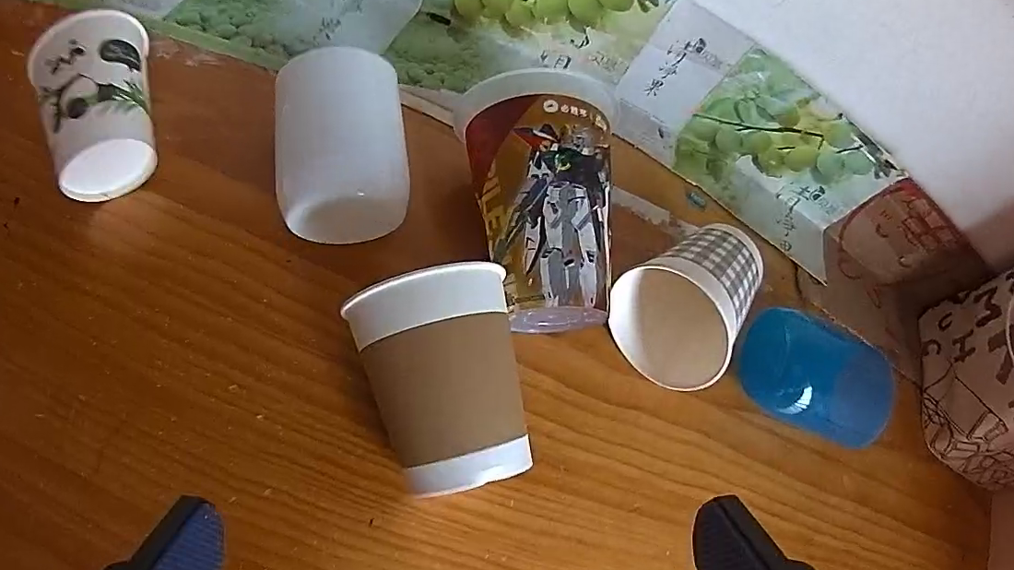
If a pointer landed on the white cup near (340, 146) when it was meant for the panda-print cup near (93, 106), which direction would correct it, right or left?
Left.

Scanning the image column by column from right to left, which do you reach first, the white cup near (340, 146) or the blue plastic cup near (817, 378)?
The blue plastic cup.

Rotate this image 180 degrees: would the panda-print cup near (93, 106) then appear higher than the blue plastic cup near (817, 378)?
No.

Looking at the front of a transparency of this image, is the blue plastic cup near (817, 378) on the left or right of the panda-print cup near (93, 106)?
Right.

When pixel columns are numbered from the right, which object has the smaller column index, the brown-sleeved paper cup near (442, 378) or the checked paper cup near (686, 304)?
The checked paper cup.

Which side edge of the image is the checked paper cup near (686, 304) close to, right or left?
Right.

